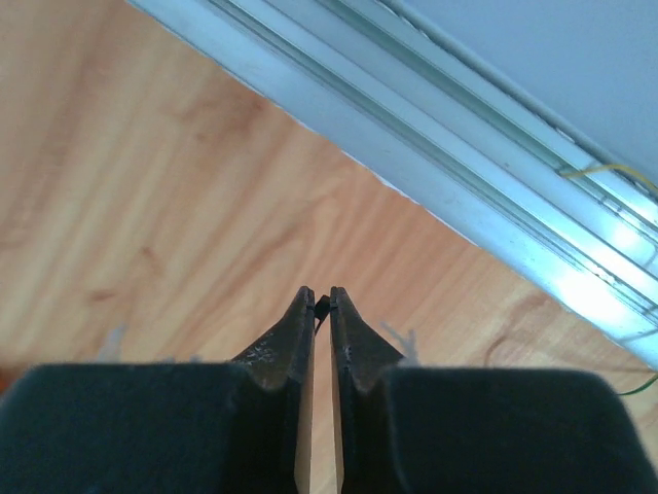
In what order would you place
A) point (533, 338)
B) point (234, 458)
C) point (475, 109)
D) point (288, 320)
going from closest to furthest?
1. point (234, 458)
2. point (288, 320)
3. point (533, 338)
4. point (475, 109)

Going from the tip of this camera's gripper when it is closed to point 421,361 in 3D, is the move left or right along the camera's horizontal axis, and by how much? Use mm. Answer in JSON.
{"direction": "right", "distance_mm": 55}

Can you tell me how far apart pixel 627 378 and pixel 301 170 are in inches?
7.44

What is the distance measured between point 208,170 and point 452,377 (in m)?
0.189

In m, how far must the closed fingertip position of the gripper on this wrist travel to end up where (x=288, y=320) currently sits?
0.040

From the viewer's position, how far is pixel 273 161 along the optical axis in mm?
198

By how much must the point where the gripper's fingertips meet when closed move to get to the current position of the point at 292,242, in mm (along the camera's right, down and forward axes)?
(-11, -21, 54)

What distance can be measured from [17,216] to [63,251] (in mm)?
32

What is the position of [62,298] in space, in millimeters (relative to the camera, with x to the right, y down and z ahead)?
(-148, 31, 222)

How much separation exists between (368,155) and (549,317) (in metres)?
0.119

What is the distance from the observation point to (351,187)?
0.642 ft

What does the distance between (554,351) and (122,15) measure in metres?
0.270

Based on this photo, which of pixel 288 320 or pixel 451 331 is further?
pixel 451 331

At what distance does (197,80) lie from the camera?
196mm

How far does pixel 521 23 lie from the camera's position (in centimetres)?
21.2

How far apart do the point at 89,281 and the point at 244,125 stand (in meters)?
0.122

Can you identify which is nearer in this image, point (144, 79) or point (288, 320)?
point (288, 320)

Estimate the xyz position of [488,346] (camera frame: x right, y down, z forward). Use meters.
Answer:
(0.081, 0.051, 0.199)

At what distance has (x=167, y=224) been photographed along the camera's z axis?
0.685 feet

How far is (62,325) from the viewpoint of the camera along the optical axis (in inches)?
8.85

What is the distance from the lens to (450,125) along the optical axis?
22.3 cm

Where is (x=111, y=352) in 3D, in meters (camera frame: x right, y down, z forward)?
(-0.121, 0.061, 0.224)

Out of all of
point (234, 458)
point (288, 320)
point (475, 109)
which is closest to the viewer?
point (234, 458)

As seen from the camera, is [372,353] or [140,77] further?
[140,77]

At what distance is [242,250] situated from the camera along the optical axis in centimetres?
20.6

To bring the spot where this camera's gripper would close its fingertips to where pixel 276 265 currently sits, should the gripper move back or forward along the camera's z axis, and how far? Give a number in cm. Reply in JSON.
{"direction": "forward", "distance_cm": 5.6}

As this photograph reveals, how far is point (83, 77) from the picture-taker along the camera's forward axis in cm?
20.2
